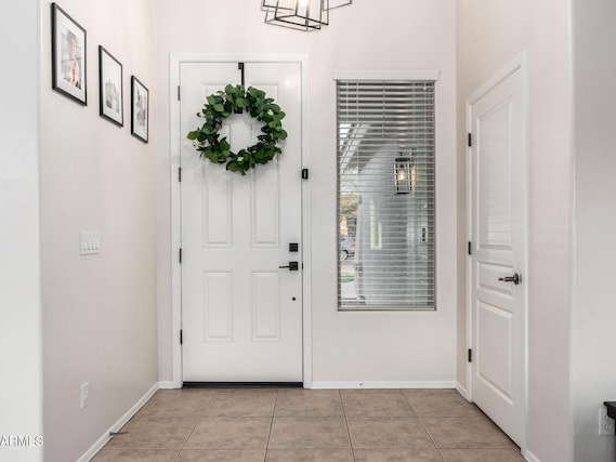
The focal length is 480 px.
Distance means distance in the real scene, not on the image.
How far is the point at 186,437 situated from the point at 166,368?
97cm

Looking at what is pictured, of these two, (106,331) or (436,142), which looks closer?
(106,331)

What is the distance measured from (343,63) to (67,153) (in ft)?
7.19

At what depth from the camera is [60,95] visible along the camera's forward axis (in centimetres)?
228

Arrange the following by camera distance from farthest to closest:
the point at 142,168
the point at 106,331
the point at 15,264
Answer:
the point at 142,168 > the point at 106,331 > the point at 15,264

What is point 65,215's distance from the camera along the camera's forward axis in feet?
7.60

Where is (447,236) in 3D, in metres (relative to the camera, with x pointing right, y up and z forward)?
(1.09, -0.04, 3.71)

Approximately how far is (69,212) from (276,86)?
194 cm

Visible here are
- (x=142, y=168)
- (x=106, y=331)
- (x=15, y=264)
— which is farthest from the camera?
(x=142, y=168)

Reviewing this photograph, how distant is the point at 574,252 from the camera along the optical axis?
2107mm

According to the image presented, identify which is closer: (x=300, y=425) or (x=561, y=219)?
(x=561, y=219)

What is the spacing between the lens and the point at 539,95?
2.41 m

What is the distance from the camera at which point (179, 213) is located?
370 cm

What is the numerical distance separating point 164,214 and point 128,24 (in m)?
1.35

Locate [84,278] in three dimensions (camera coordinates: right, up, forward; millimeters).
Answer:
(-1164, -248, 2506)

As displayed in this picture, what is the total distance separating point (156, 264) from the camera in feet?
12.1

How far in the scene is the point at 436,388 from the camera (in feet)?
12.0

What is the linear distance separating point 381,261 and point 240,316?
3.85 ft

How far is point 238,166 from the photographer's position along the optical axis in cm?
357

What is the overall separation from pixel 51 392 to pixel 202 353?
159 cm

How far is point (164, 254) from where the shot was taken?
3703 millimetres

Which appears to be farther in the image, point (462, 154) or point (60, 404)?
point (462, 154)

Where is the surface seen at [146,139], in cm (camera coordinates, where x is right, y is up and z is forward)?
(-117, 67, 348)
